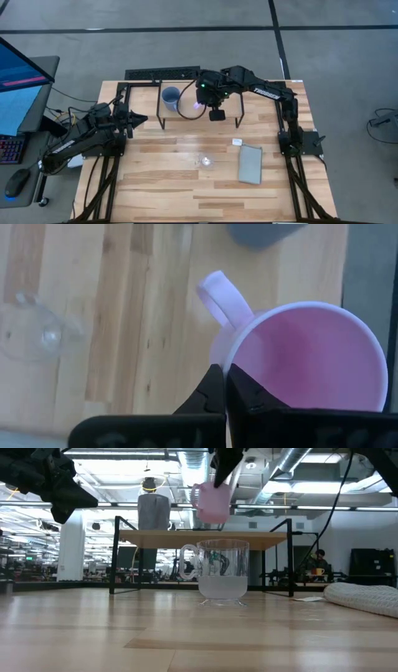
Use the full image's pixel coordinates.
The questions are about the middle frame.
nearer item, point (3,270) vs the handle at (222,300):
the handle at (222,300)
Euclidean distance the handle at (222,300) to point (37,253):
35.3 centimetres
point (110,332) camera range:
33.9 centimetres
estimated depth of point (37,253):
31.8 centimetres
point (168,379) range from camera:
35.8 centimetres
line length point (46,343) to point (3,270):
12.7 centimetres
